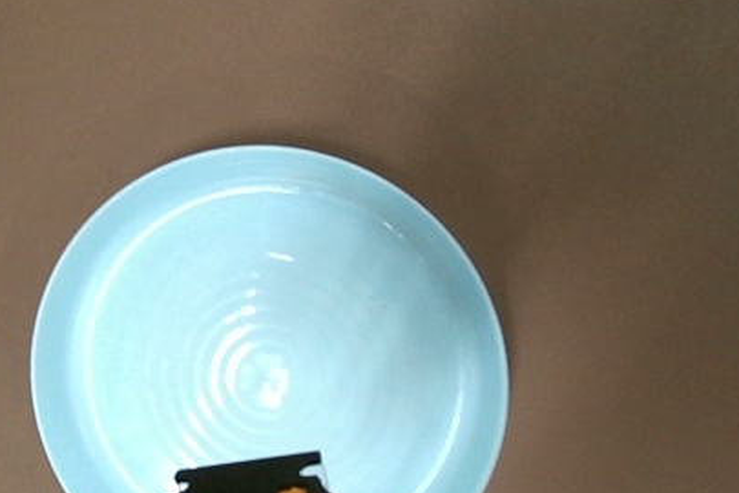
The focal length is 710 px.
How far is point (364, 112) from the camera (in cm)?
27.0
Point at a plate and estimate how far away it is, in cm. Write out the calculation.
Position in the image: (256, 302)
Opposite edges: (36, 331), (506, 379)
Span in pixels = √((506 − 36)² + (379 − 331)²) = 472 px
True span ≈ 18.4 cm
Depth = focal length × true span / span in pixels = 710 × 18.4 / 472 = 27.7 cm
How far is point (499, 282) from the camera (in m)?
0.276
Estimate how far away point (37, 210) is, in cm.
28.9
